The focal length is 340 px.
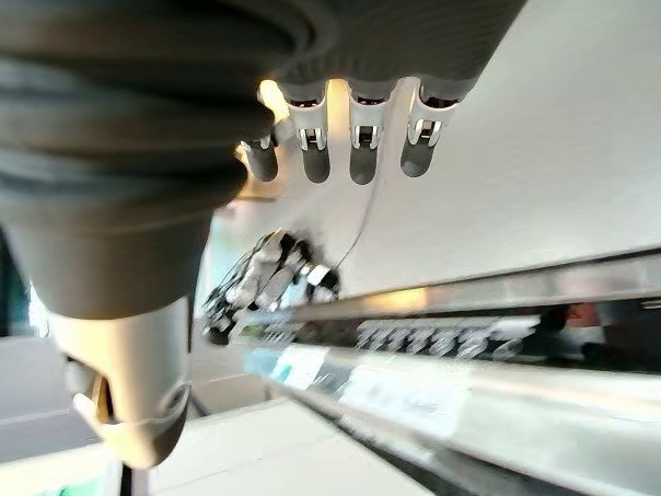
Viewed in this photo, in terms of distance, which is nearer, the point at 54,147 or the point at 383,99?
the point at 54,147

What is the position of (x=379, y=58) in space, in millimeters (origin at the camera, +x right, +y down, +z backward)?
(10, -39, -74)

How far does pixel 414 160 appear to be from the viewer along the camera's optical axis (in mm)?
153

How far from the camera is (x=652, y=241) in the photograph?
19.8 centimetres

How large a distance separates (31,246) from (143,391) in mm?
50

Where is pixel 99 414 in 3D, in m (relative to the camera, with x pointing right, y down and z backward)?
(-0.064, 0.046, -0.091)

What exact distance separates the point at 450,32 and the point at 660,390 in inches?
5.31

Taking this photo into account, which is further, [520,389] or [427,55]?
[520,389]

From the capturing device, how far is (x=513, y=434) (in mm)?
138

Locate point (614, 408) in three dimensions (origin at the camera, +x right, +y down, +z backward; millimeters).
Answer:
(97, 55, -119)

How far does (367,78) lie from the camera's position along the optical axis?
0.080 m

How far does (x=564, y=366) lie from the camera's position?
0.464 ft

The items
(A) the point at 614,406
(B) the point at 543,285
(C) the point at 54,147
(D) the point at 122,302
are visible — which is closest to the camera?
(C) the point at 54,147

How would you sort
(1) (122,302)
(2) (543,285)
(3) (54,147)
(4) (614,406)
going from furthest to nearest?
1. (2) (543,285)
2. (4) (614,406)
3. (1) (122,302)
4. (3) (54,147)

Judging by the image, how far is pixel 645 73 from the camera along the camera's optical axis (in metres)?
0.203

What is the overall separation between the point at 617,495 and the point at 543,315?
6.8cm

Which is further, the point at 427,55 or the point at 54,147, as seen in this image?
the point at 427,55

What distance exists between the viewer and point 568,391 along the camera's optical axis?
0.419 ft

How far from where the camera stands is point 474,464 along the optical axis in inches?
6.17

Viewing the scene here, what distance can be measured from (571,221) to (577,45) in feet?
0.366

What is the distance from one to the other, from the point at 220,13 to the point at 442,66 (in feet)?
0.166

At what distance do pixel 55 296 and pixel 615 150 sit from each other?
0.275m

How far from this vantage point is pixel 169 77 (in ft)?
0.166
